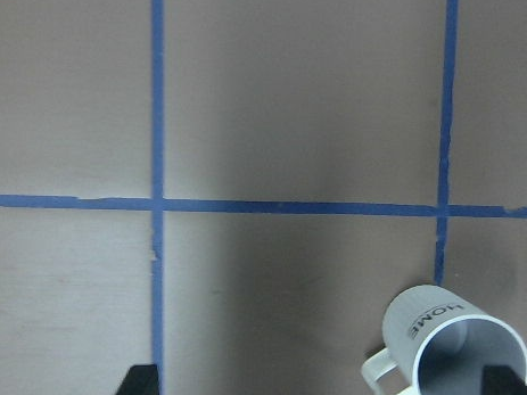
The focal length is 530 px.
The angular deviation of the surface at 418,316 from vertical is 2 deg.
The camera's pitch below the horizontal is 84 deg.
